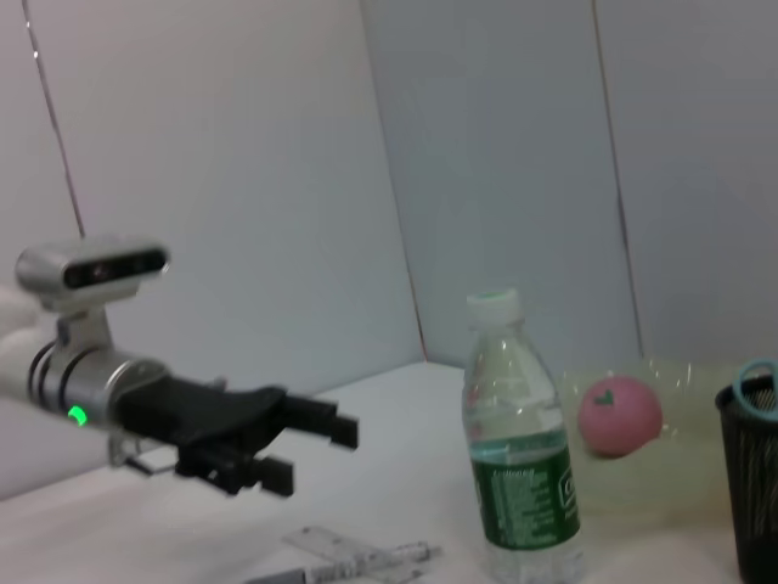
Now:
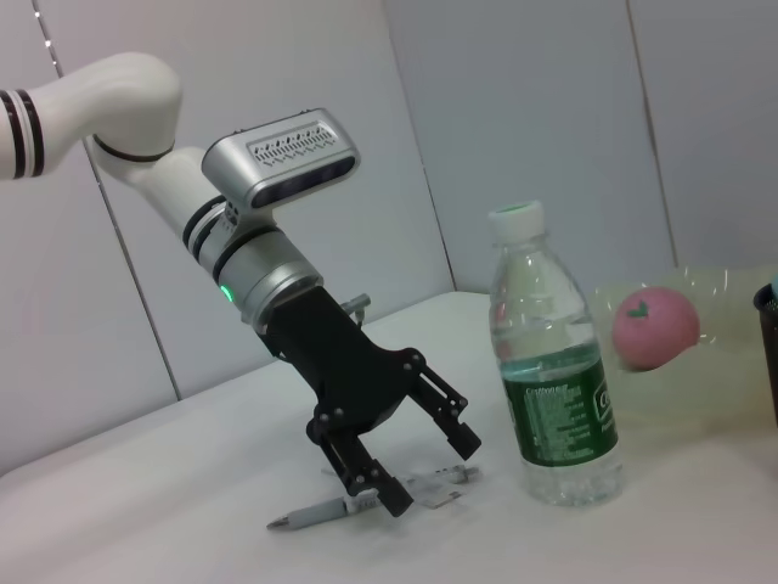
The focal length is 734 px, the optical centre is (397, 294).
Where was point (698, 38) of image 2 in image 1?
[671, 144]
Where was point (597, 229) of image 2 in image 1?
[568, 314]
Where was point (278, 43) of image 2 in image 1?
[273, 111]
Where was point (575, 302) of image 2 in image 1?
[546, 389]
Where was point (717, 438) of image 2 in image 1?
[676, 531]
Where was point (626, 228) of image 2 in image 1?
[596, 315]
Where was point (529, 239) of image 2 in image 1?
[505, 325]
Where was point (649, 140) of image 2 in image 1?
[621, 234]
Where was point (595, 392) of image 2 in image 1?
[560, 478]
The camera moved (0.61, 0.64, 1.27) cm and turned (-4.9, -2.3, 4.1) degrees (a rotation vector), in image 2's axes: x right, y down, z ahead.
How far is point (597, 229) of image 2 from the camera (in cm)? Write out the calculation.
In image 1: (568, 314)
Lens distortion: small
Corrected for the turn = (568, 314) rotated by (4.9, 2.3, -4.1) degrees = (599, 238)
Parallax in y = 238 - 229 = 9 px, too small to triangulate
Estimated depth ≈ 74.3 cm
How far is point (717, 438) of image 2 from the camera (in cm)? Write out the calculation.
In image 1: (676, 531)
Lens distortion: small
Corrected for the turn = (676, 531) rotated by (4.9, 2.3, -4.1) degrees = (718, 445)
Parallax in y = 445 - 438 = 7 px, too small to triangulate
Estimated depth ≈ 46.5 cm
